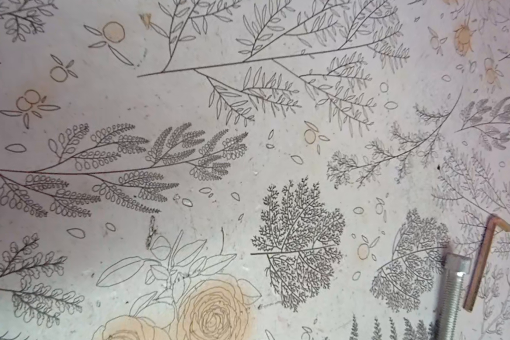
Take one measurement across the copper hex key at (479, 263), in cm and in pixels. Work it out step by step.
Physical size ≈ 6.3 cm
Opposite edges: (463, 298), (502, 218)
Size in the image = √((502 − 463)² + (298 − 218)²) = 89 px
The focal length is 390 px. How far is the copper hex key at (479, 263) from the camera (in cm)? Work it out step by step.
Distance from the camera = focal length × physical size ÷ size in the image = 390 × 6.3 ÷ 89 = 27.6 cm
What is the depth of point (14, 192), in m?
0.146
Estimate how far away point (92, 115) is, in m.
0.158
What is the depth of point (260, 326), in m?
0.197
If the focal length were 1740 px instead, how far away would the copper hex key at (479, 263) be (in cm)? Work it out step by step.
Distance from the camera = focal length × physical size ÷ size in the image = 1740 × 6.3 ÷ 89 = 123.2 cm
